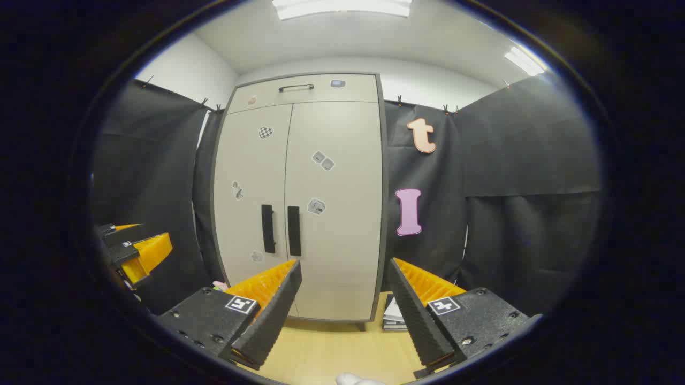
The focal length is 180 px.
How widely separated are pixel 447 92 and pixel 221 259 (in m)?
1.916

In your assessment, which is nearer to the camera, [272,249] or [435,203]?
[272,249]

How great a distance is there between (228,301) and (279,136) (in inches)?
18.38

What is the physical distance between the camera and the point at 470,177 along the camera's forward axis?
0.908 m

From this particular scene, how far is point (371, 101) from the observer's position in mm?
436

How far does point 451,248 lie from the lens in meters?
0.962

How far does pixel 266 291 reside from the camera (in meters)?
0.090

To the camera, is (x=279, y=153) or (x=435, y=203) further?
(x=435, y=203)

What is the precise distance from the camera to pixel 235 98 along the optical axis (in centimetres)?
42.9

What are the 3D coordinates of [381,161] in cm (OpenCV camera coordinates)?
(9.6, -10.1, 42.2)

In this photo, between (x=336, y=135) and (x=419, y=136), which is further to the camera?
(x=419, y=136)

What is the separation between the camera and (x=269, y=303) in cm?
7.6

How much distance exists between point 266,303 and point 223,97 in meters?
1.642

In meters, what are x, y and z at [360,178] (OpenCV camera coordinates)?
(0.042, -0.050, 0.425)

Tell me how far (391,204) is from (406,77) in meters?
1.228

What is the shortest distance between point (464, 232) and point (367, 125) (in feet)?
3.470

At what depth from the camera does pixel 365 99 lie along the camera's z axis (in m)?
0.437

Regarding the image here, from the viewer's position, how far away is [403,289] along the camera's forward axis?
9.9cm

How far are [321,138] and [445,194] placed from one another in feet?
3.007

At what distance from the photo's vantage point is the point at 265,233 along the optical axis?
398mm

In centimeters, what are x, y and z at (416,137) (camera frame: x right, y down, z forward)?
(47.9, -44.7, 100.1)
